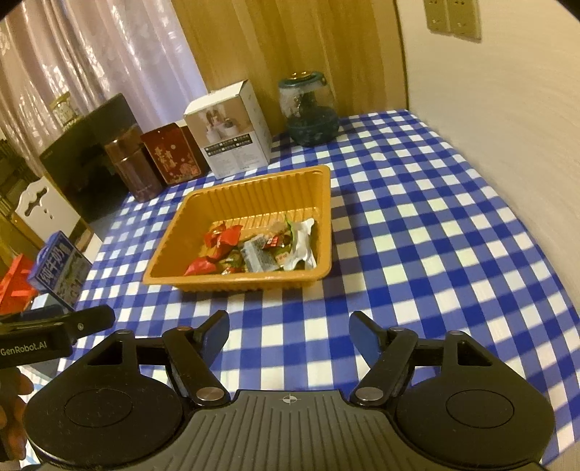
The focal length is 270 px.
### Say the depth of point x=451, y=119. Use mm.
Looks like 448 mm.

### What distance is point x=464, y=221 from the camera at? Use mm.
It's about 351 mm away.

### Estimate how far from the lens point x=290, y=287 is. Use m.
Approximately 0.361 m.

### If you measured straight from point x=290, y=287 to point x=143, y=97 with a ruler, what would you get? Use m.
~1.532 m

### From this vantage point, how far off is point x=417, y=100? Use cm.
Point x=417, y=100 sits about 56.3 cm away.

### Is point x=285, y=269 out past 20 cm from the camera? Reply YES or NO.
YES

